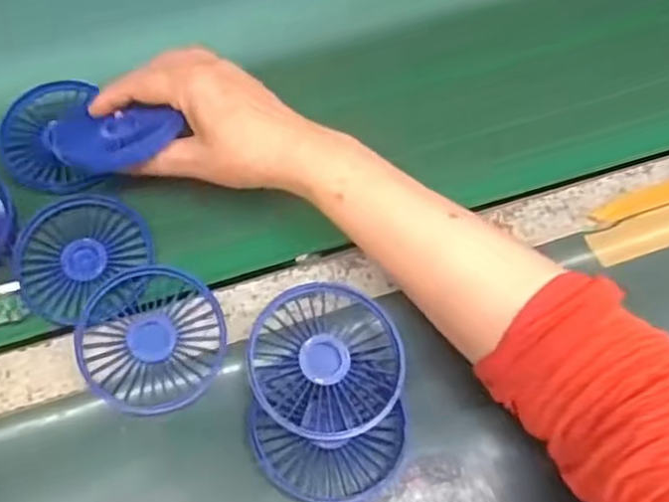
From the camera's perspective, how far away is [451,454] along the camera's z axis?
41.2cm

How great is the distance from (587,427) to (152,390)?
232 millimetres

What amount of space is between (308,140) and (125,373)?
173 millimetres

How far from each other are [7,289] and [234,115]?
0.571ft

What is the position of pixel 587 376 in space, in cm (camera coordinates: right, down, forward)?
(12.0, 6.0, 35.8)

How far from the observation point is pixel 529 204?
1.557ft

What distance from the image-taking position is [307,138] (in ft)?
1.29

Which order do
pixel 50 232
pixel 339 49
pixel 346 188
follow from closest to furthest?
pixel 346 188 → pixel 50 232 → pixel 339 49

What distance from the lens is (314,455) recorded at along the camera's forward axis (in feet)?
1.29

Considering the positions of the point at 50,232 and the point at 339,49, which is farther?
the point at 339,49

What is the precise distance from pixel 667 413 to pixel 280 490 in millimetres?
192

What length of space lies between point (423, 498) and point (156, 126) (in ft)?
0.87

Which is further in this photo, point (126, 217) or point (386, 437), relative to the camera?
point (126, 217)

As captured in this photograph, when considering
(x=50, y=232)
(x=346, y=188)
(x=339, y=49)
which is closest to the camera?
(x=346, y=188)

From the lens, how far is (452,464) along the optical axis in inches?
16.14

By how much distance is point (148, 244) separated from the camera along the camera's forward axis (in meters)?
0.43

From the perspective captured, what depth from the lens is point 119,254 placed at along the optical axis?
43.6cm

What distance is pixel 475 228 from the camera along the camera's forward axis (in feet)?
1.26

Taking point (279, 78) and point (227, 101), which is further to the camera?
point (279, 78)

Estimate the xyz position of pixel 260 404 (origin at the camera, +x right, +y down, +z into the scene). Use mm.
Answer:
(-42, 85, 390)

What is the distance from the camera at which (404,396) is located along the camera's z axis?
413 mm

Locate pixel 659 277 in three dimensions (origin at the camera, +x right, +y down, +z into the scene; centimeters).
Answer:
(19.6, 1.6, 46.2)

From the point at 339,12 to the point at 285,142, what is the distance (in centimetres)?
28.1
